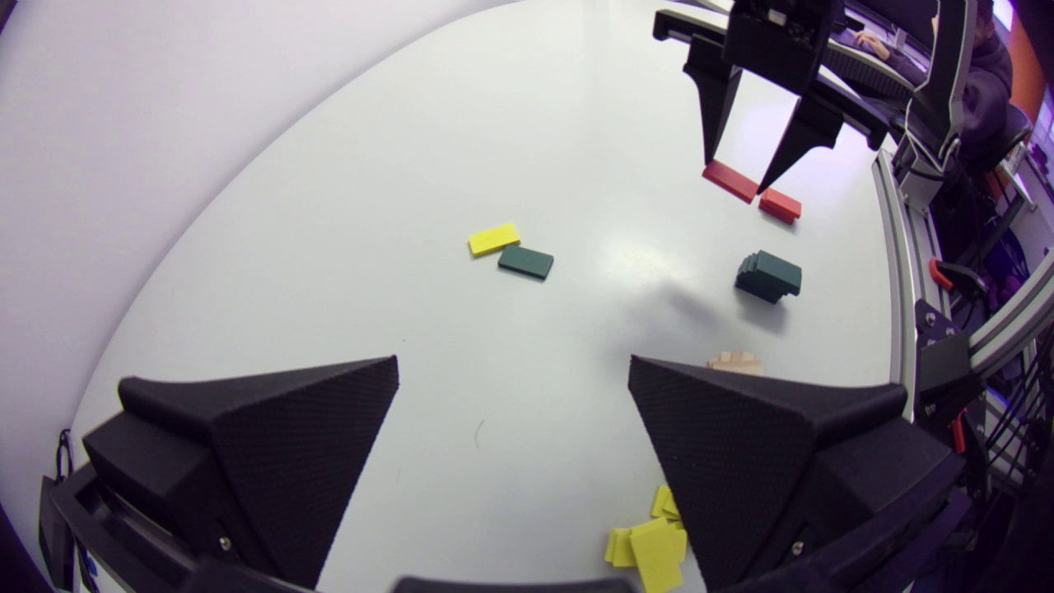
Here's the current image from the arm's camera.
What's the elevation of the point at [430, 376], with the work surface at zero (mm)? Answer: 0
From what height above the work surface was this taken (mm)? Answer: 254
